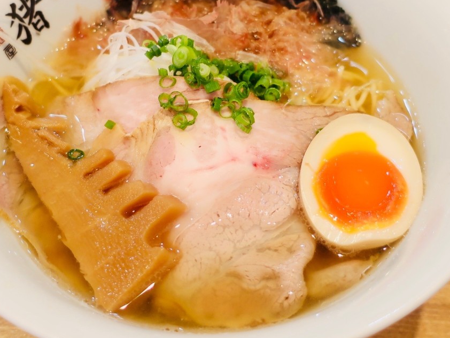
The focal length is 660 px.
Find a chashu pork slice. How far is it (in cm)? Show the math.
Pixel: (220, 198)
Edge pixels: (146, 80), (290, 315)
Size in the image = √((290 − 146)² + (315 − 80)²) = 276 px
Actual size ≈ 10.4 cm
Distance from the camera = focal length × actual size / size in the image = 660 × 10.4 / 276 = 24.9 cm
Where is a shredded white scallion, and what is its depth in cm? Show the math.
Pixel: (133, 52)
Edge pixels: (85, 79), (181, 25)
Size in the image = √((181 − 85)² + (79 − 25)²) = 110 px
Actual size ≈ 5.0 cm
Distance from the camera = focal length × actual size / size in the image = 660 × 5.0 / 110 = 30.0 cm
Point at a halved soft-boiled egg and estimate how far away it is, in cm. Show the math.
Pixel: (360, 183)
Edge pixels: (359, 113), (361, 249)
Size in the image = √((361 − 359)² + (249 − 113)²) = 136 px
Actual size ≈ 5.0 cm
Distance from the camera = focal length × actual size / size in the image = 660 × 5.0 / 136 = 24.3 cm
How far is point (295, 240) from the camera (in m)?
0.24
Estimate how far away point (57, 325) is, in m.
0.20
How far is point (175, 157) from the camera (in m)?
0.25
